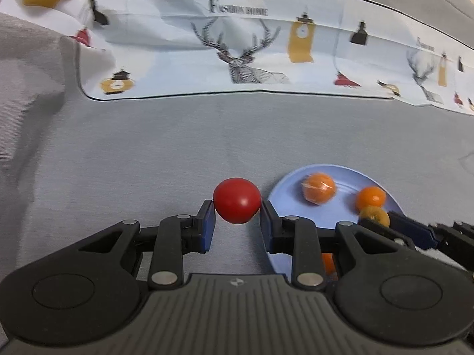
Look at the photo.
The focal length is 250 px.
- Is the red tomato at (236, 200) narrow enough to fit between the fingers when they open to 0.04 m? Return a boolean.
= true
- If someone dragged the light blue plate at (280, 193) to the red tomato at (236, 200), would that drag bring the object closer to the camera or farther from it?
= closer
